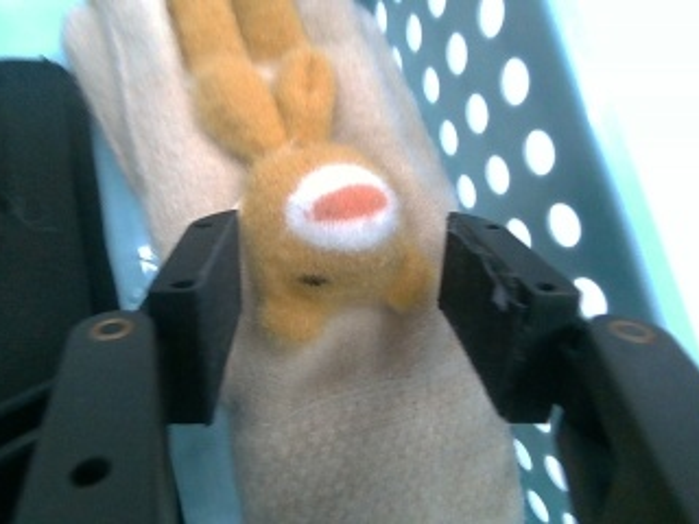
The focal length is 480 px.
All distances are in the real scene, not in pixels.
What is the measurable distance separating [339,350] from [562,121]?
0.065 meters

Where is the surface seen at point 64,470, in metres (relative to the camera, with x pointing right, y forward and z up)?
(-0.029, 0.046, -0.022)

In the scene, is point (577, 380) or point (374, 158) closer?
point (577, 380)

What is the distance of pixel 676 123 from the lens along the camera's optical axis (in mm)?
186

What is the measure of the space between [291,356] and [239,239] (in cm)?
2.9

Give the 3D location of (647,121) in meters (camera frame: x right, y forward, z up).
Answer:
(0.110, 0.184, 0.052)

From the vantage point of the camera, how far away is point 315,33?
12.6 cm

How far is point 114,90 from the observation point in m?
0.128

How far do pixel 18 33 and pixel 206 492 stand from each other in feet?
0.510

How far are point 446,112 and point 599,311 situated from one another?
6.0cm

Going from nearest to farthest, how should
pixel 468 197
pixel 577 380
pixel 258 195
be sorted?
pixel 577 380 < pixel 258 195 < pixel 468 197

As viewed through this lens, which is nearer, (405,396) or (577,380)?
(577,380)

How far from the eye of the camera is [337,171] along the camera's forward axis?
9.8 cm

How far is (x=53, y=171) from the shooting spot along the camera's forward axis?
11.8cm

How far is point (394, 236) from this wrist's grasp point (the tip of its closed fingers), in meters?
0.016

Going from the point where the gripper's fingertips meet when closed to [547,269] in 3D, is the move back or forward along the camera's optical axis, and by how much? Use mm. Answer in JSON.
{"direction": "back", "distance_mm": 34}

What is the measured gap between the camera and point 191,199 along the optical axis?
11.1cm

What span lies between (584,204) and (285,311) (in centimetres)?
6.2

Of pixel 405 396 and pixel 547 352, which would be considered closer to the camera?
pixel 547 352

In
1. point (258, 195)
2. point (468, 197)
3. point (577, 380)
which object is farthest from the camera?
point (468, 197)

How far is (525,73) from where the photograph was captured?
0.094 metres

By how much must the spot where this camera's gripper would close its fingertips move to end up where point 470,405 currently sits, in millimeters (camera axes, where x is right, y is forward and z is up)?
(28, 6, -33)

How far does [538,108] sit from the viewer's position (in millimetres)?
93

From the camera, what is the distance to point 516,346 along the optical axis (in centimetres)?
7.4

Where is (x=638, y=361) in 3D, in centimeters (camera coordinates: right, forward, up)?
(3.7, 6.4, -1.3)

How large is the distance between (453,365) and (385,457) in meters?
0.027

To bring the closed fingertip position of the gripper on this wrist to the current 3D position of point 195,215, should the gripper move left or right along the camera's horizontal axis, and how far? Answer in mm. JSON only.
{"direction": "left", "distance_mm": 38}
